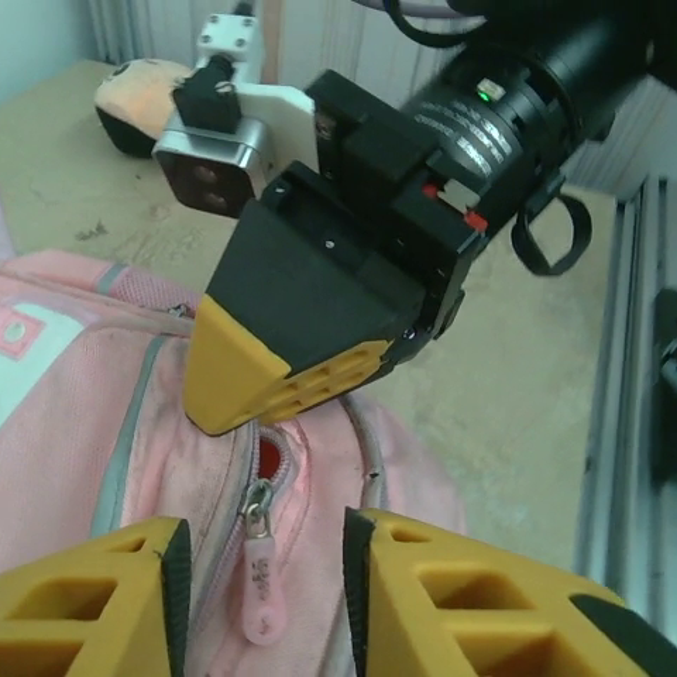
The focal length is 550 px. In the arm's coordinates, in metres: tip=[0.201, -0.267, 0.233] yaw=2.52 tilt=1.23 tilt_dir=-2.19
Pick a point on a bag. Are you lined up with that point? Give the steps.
Bag: pixel (2, 423)
Going straight down, the gripper lands at: (255, 668)
Gap right in the image ≈ -0.123 m
Gap up in the image ≈ 0.112 m
Image right, in the arm's axes = (cos(yaw), sin(yaw)) = (cos(2.52), sin(2.52)) = (-0.813, 0.582)
Image up, in the arm's axes = (-sin(yaw), cos(yaw)) = (-0.582, -0.813)
Move = gap right × image right + gap up × image up = -0.123 × (-0.813, 0.582) + 0.112 × (-0.582, -0.813) = (0.035, -0.163) m
New position = tip + move = (0.201, -0.267) + (0.035, -0.163) = (0.236, -0.430) m
Distance to move = √(0.035² + (-0.163)²) = 0.167 m
Lined up (within 0.02 m)? 0.167 ≥ 0.02, so no
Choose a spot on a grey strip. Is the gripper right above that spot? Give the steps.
Grey strip: pixel (648, 536)
Going straight down, the gripper lands at: (255, 668)
Gap right in the image ≈ 0.237 m
Gap up in the image ≈ 0.105 m
Image right, in the arm's axes = (cos(yaw), sin(yaw)) = (cos(2.52), sin(2.52)) = (-0.813, 0.582)
Image up, in the arm's axes = (-sin(yaw), cos(yaw)) = (-0.582, -0.813)
Move = gap right × image right + gap up × image up = 0.237 × (-0.813, 0.582) + 0.105 × (-0.582, -0.813) = (-0.254, 0.053) m
New position = tip + move = (0.201, -0.267) + (-0.254, 0.053) = (-0.053, -0.214) m
Distance to move = √((-0.254)² + 0.053²) = 0.259 m
Lined up (within 0.02 m)? 0.259 ≥ 0.02, so no
